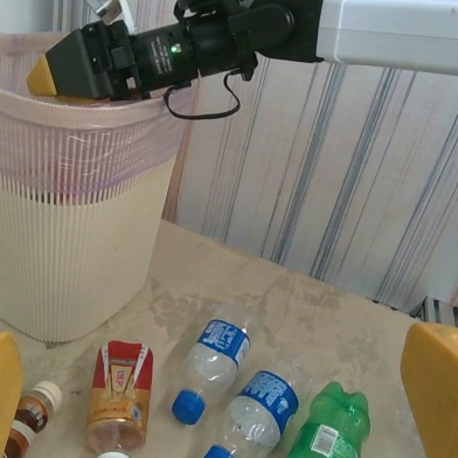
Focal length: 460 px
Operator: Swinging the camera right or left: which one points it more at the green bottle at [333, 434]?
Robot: Right.
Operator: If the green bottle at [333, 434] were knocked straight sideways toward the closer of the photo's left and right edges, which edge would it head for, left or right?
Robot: Right.
